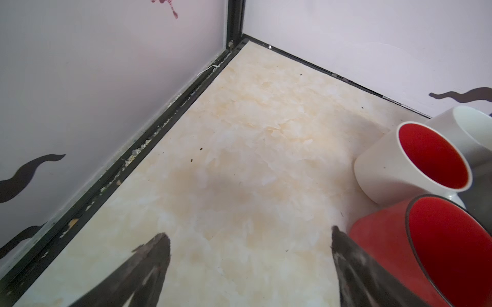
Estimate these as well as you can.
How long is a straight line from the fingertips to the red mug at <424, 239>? 0.217 meters
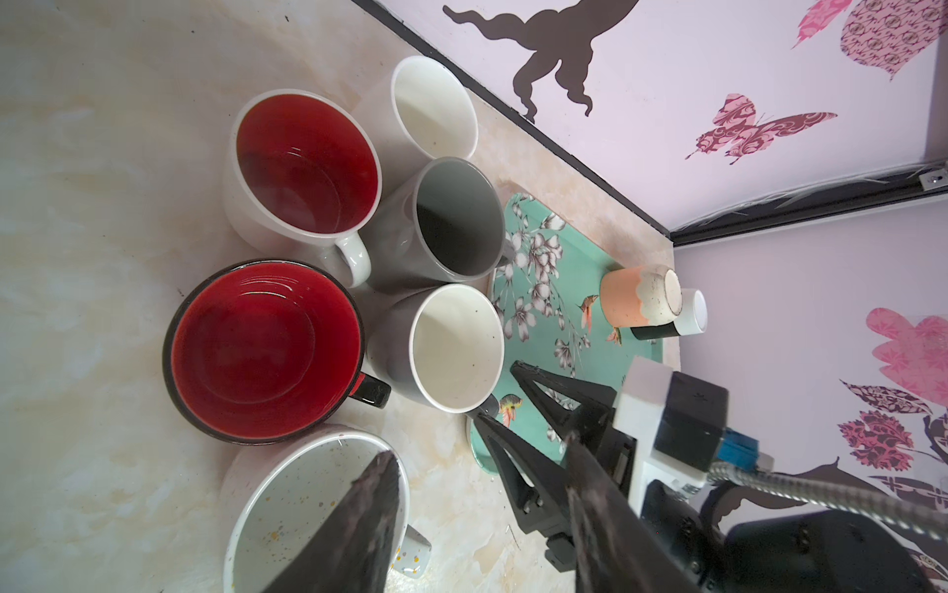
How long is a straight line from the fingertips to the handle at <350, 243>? 0.164 meters
